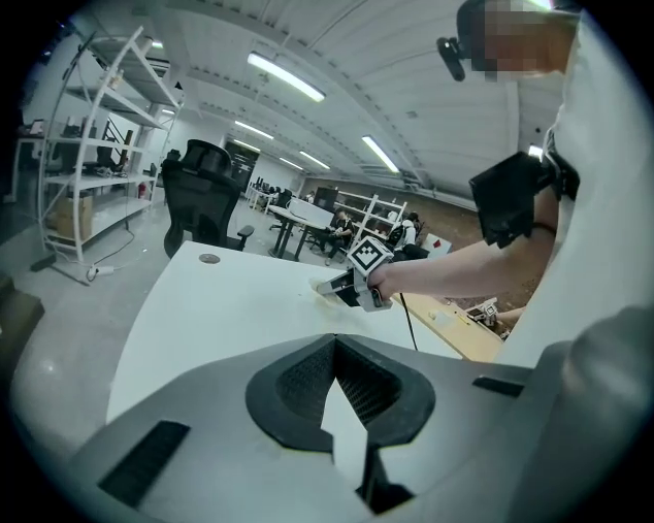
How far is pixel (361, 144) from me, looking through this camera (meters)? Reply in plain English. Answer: The scene depth at pixel (361, 144) is 3.29 m.
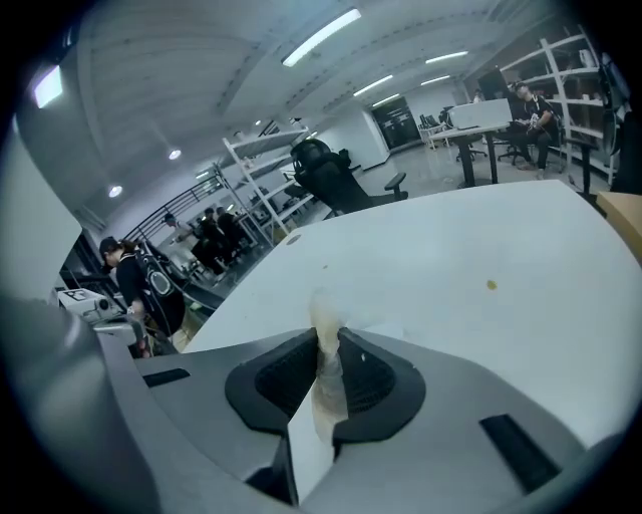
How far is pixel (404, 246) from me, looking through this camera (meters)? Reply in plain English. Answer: The scene depth at pixel (404, 246) is 0.22 m.
